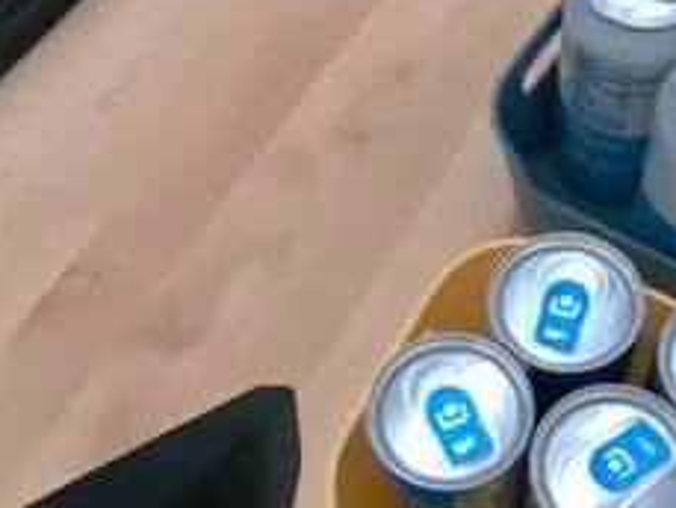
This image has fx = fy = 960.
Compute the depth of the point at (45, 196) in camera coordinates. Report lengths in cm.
53.1

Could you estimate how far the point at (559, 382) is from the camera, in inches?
11.7

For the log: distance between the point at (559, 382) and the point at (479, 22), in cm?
31.4

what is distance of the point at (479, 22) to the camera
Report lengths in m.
0.557

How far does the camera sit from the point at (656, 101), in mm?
381

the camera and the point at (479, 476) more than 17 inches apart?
No

